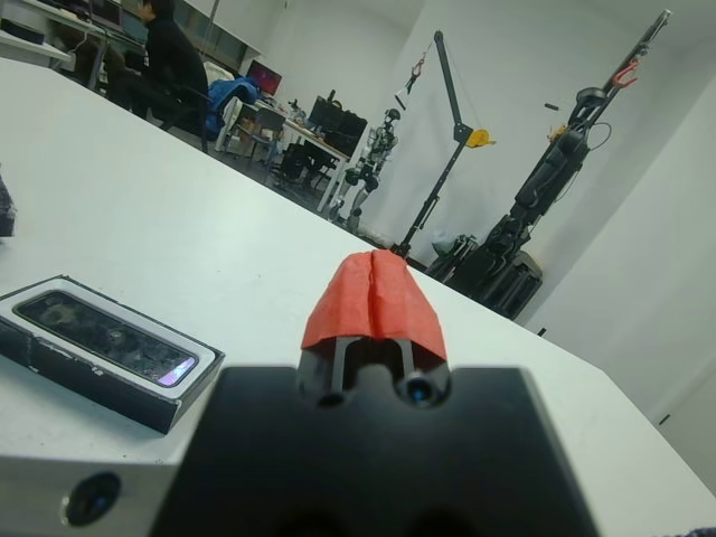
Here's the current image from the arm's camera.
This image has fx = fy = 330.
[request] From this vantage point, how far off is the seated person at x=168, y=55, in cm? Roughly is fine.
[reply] About 216cm.
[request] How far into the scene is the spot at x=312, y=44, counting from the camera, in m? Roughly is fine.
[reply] About 3.59m.
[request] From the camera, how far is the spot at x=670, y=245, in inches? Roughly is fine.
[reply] About 85in.
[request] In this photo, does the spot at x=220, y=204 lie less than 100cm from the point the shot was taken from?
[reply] Yes.
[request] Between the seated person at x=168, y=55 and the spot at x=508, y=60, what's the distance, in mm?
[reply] About 2570mm.
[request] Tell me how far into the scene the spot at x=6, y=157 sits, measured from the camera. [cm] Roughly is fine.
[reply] About 30cm.
